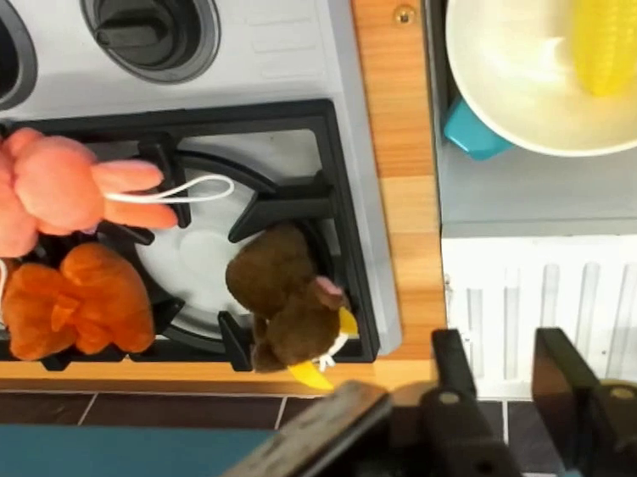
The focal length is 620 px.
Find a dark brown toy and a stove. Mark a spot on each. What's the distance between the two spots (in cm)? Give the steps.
Dark brown toy: at (290, 297), depth: about 25.3 cm
Stove: at (215, 91), depth: about 23.6 cm
Offset across the image: about 8.2 cm
Depth offset = 25.3 - 23.6 = 1.7 cm
Total distance = sqrt(offset across the image^2 + depth offset^2) = sqrt(8.2^2 + 1.7^2) = 8.4 cm
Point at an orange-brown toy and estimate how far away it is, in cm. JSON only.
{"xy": [75, 303], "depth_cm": 26.2}
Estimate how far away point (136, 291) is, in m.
0.277
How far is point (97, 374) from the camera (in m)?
0.390
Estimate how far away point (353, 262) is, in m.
0.273
